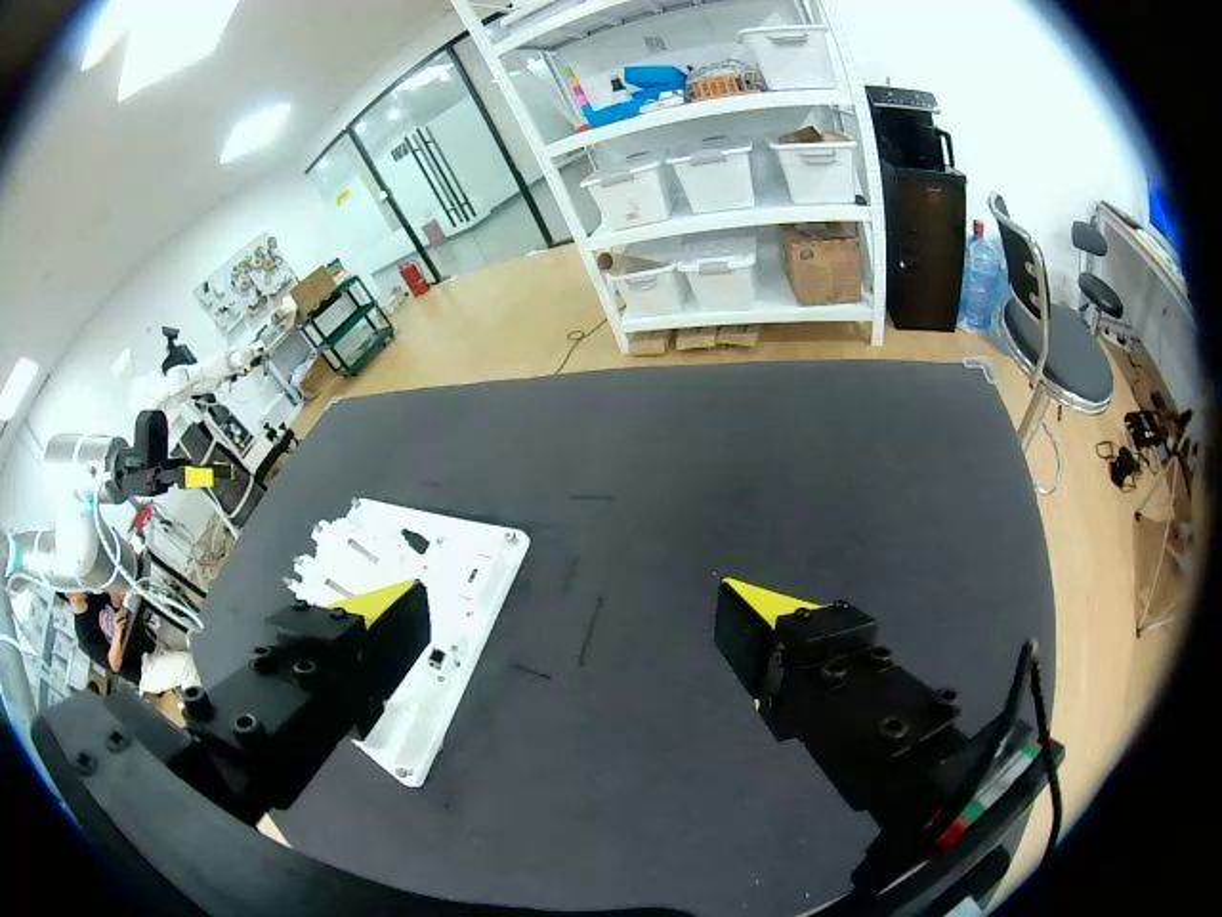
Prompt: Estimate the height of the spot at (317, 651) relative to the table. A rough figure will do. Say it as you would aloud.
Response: Two hundred twenty-nine millimetres

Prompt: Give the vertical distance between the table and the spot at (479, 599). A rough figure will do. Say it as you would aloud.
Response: Twenty-six millimetres

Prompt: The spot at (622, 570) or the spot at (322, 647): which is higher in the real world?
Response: The spot at (322, 647)

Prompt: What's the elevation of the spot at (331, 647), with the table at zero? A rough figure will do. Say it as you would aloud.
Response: Two hundred twenty-eight millimetres

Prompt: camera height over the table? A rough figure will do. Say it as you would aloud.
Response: Two hundred seventy-seven millimetres

